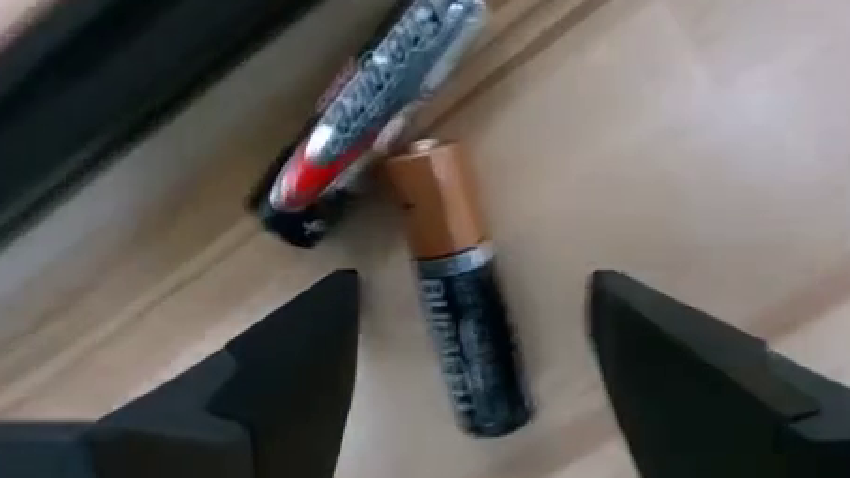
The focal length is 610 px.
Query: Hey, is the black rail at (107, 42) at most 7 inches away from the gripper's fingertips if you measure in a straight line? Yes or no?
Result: Yes.
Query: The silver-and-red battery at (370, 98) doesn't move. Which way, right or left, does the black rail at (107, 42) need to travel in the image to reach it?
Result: Right.
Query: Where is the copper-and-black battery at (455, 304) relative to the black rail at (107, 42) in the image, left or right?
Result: Right.
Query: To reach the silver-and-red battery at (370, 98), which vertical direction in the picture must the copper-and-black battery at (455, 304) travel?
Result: Up.
